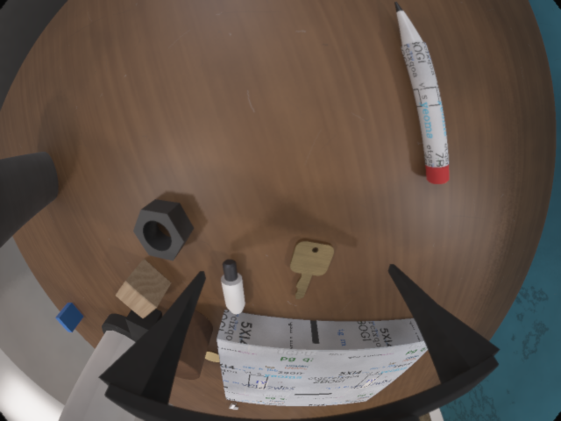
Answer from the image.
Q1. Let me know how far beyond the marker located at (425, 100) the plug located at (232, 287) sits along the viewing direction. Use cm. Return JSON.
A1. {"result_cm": 4.7}

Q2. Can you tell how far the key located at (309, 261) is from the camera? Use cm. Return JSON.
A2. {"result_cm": 13.1}

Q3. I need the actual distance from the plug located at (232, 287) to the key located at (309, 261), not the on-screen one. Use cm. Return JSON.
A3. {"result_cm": 5.2}

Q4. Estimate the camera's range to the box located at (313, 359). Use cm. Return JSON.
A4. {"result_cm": 13.8}

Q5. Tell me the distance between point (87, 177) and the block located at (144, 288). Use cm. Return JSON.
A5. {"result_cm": 9.5}

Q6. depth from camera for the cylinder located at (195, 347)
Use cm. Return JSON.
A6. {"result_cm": 13.2}

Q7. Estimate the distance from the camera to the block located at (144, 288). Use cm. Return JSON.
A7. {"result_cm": 12.3}

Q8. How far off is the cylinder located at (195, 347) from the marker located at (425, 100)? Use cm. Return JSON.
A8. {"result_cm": 21.9}

